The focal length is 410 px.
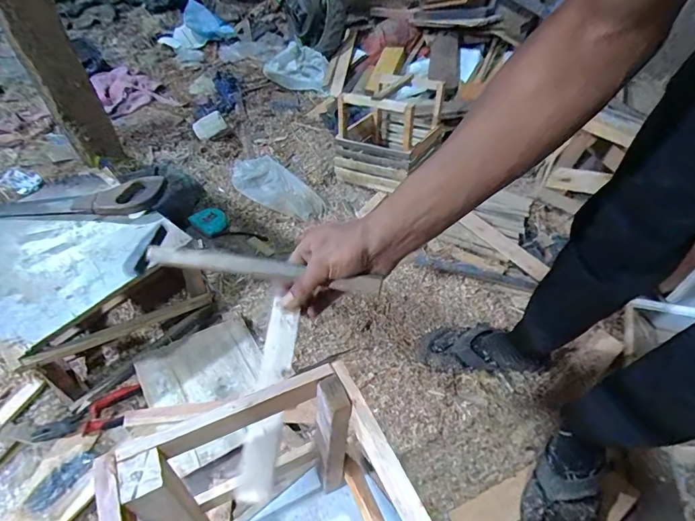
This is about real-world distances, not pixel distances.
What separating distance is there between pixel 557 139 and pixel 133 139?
1165 millimetres

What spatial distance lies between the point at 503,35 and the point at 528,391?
1.35 meters

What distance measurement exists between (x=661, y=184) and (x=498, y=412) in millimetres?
509

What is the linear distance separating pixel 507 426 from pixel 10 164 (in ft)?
4.44

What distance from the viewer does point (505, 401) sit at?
2.649 feet

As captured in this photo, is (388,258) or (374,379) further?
(374,379)

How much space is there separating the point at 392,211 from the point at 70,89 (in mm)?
908

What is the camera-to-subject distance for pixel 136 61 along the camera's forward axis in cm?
149.3

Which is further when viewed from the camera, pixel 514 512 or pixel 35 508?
pixel 514 512

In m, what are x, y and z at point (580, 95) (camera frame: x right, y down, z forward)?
(0.188, -0.133, 0.330)

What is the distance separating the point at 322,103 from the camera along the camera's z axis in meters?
1.51

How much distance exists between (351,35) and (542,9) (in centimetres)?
71.8

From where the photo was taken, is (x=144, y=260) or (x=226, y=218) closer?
(x=144, y=260)

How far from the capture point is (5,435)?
2.206ft

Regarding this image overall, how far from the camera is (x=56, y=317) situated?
62.4cm

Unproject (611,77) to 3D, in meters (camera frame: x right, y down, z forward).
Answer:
(0.209, -0.145, 0.324)

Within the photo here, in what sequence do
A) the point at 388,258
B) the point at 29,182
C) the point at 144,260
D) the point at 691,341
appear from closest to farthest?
the point at 388,258 → the point at 144,260 → the point at 691,341 → the point at 29,182

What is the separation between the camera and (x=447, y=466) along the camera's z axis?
0.72 metres

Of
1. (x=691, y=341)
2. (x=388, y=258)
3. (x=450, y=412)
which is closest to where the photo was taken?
(x=388, y=258)

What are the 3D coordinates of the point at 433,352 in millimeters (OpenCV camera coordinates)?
(179, 191, 855)

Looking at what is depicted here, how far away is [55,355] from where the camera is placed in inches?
24.54

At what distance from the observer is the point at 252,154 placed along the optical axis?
125.3 centimetres

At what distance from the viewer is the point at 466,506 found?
679 mm
